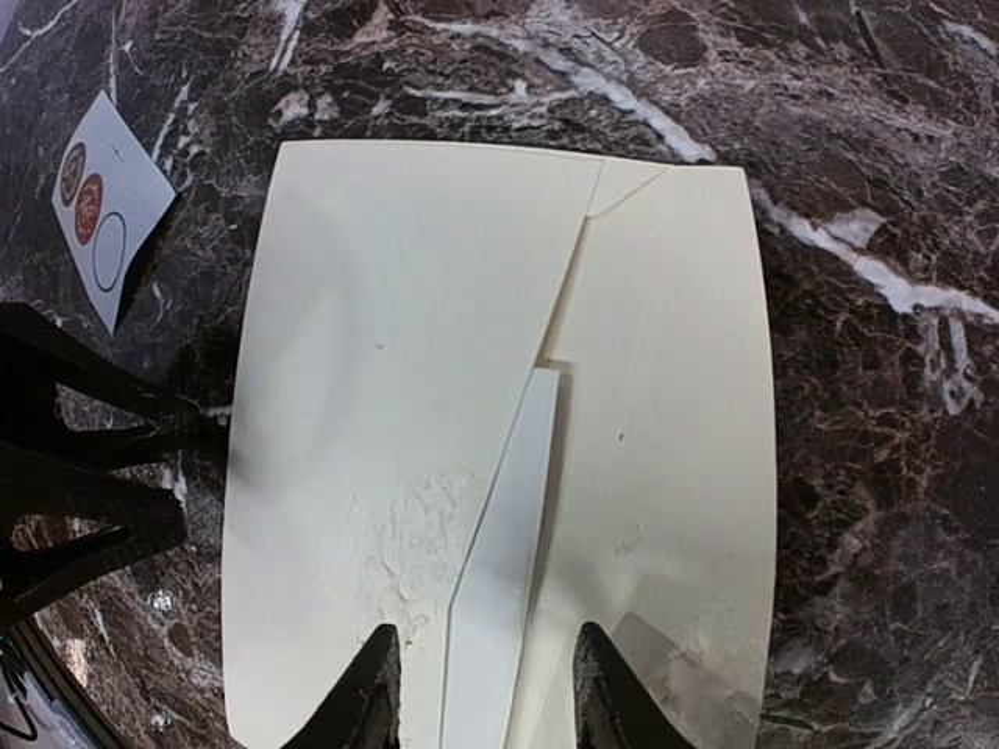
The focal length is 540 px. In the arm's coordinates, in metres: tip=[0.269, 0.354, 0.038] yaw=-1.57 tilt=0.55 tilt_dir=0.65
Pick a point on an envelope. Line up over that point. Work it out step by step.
Envelope: pixel (425, 272)
Going straight down, the gripper lands at: (525, 597)
Gap right in the image ≈ -0.026 m
Gap up in the image ≈ 0.076 m
Image right, in the arm's axes = (cos(yaw), sin(yaw)) = (cos(-1.57), sin(-1.57)) = (0.001, -1.000)
Image up, in the arm's axes = (-sin(yaw), cos(yaw)) = (1.000, 0.001)
Move = gap right * image right + gap up * image up = -0.026 * (0.001, -1.000) + 0.076 * (1.000, 0.001) = (0.076, 0.026) m
Goal = tip + move = (0.269, 0.354) + (0.076, 0.026) = (0.345, 0.380) m
Length of the move = sqrt(0.076^2 + 0.026^2) = 0.080 m
Already lined up (within 0.02 m)? 0.080 >= 0.02, so no
